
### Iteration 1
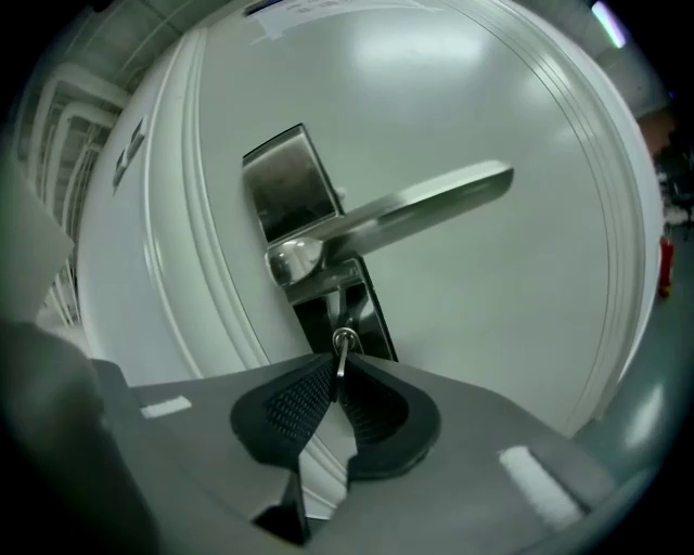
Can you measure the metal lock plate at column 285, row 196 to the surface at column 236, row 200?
61 mm.

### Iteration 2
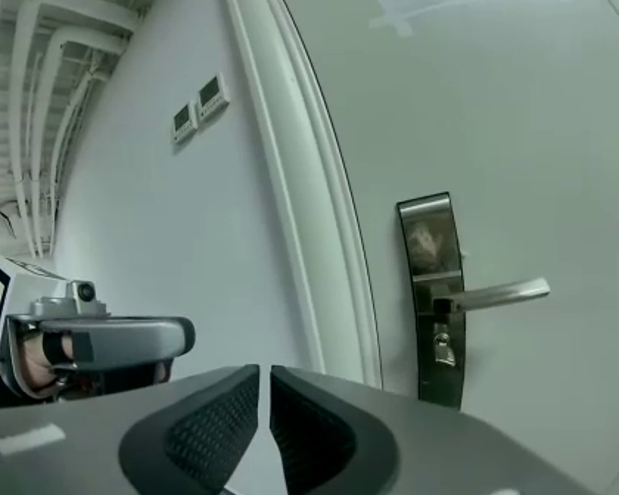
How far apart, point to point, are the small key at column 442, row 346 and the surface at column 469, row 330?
44 mm.
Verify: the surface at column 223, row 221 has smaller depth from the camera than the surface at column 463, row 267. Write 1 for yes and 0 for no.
0
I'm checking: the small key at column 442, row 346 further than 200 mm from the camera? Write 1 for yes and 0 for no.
1
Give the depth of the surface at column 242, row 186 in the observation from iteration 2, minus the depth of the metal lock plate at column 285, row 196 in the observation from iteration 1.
293 mm.
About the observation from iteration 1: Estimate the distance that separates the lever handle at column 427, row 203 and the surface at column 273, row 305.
143 mm.
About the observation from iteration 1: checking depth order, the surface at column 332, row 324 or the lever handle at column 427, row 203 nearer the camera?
The lever handle at column 427, row 203.
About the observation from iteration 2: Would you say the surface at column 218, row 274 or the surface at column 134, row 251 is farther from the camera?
The surface at column 134, row 251.
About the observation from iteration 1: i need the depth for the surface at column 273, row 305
144 mm.
